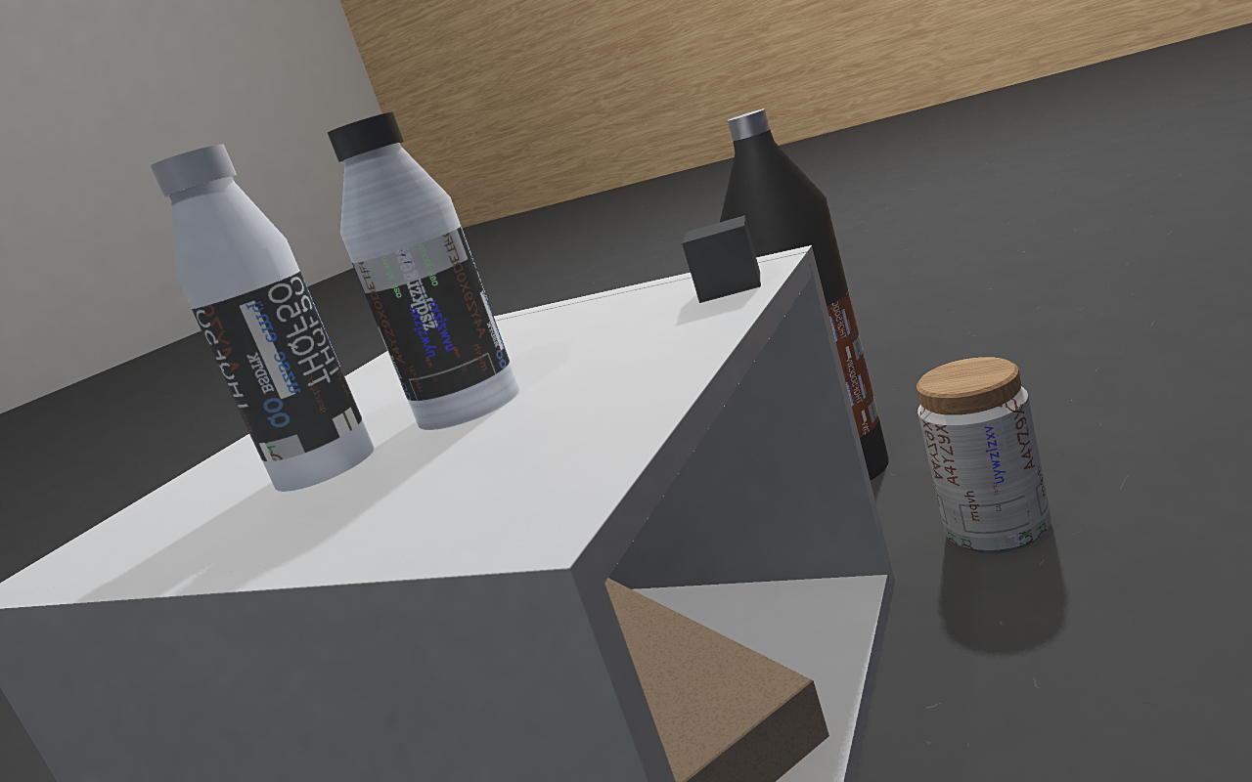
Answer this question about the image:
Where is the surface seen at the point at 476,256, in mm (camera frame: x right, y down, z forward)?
(-536, -483, 3278)

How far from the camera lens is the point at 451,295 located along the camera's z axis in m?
0.404

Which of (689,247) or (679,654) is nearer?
(689,247)

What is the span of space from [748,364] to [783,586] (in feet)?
0.861

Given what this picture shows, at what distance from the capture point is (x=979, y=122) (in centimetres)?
256.1

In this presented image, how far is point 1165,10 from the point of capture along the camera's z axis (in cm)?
289.5

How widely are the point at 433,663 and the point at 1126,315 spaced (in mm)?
871

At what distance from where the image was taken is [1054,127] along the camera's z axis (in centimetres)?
210.5

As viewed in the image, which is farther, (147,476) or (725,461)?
(147,476)

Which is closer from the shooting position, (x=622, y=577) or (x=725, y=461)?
(x=725, y=461)

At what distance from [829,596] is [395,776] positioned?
1.154ft

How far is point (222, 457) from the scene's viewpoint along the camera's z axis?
498mm

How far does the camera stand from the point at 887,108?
3447 millimetres

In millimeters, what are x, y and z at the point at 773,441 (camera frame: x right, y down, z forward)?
(95, 33, 591)

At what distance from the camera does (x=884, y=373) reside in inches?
38.49

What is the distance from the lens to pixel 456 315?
1.333 ft

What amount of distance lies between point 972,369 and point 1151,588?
16.8 cm

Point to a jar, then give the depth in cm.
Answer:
(983, 455), 58.0 cm
